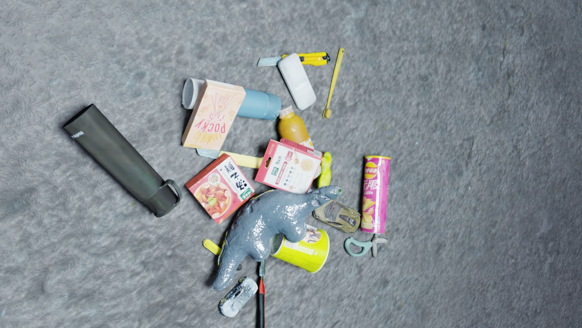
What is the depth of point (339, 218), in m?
1.102
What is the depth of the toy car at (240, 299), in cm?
98.1
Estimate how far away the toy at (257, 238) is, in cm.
94.2
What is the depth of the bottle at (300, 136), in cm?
100.9
